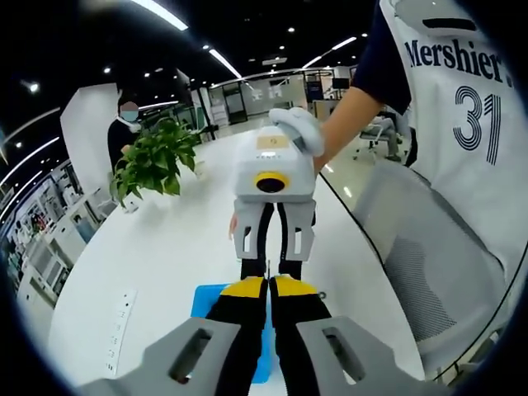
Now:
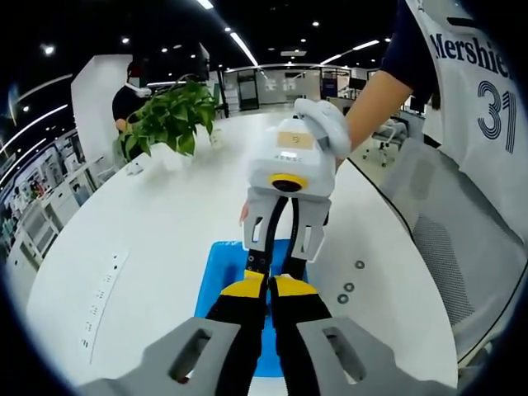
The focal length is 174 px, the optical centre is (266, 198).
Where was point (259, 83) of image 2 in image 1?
[245, 95]
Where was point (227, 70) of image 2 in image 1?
[211, 86]
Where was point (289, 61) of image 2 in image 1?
[272, 69]
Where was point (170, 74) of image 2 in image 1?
[156, 97]
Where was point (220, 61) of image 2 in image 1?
[203, 78]
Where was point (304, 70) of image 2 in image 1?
[287, 76]
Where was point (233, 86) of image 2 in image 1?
[219, 100]
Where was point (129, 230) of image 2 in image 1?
[133, 271]
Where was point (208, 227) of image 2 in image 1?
[196, 267]
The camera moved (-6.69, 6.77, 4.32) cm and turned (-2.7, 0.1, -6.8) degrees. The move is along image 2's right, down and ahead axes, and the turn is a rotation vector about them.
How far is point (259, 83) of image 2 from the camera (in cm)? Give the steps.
In image 1: (245, 95)
Lens distortion: too large to triangulate
Estimated depth ~ 532.6 cm
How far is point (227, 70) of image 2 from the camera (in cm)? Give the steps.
In image 1: (211, 86)
Lens distortion: too large to triangulate
Estimated depth ~ 505.4 cm
